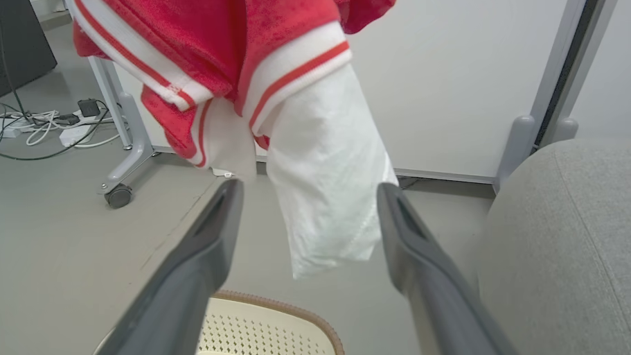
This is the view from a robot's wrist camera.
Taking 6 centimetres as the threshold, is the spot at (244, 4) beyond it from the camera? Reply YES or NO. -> YES
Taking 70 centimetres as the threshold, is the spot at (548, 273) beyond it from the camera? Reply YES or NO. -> NO
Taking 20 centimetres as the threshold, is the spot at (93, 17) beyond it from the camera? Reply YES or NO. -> NO
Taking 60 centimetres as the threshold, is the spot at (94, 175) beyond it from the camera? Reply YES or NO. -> YES
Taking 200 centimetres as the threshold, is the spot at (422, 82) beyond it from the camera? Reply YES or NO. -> NO
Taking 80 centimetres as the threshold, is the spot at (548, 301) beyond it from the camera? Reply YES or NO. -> NO
